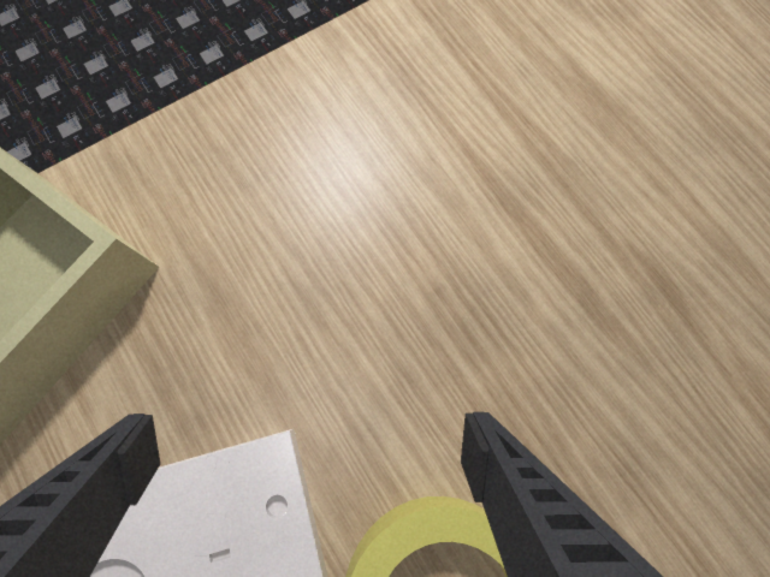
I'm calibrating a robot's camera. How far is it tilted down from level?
75°
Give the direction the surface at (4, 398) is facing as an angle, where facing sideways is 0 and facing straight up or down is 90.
0°
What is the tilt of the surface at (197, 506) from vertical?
90°
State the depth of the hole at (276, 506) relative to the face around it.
0.5 cm
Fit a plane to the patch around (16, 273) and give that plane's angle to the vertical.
90°
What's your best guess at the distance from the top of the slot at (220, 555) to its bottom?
0.4 cm
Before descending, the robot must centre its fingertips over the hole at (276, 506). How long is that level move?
5.5 cm
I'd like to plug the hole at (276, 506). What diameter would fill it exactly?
1.2 cm
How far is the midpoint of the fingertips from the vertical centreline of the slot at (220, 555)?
9.1 cm
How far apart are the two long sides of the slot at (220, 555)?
0.4 cm
